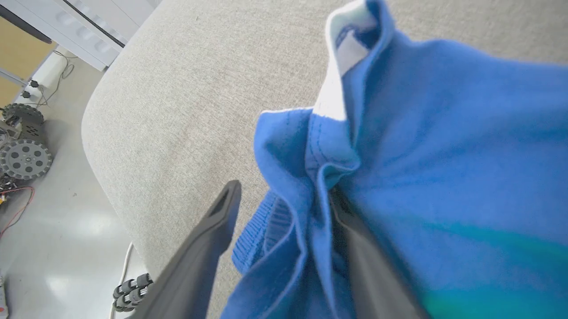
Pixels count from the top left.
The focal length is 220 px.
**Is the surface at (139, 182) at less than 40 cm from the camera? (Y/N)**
Y.

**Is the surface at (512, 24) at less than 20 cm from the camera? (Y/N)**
Y.

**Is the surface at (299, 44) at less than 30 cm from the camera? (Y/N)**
Y.

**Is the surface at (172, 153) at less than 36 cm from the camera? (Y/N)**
Y.

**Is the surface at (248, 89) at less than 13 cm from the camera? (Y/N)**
N.

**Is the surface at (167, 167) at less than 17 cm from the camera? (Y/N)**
N.

